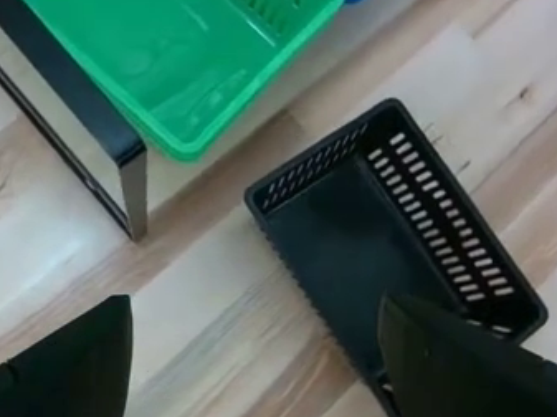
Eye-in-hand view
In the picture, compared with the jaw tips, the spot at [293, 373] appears lower.
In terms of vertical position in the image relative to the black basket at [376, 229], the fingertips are further down.
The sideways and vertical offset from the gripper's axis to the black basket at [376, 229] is 4.0 inches right and 2.7 inches down.
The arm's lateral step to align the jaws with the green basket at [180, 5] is 1.0 inches left.
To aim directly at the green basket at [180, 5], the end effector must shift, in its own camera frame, up.
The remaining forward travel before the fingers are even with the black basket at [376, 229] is 9.4 inches.
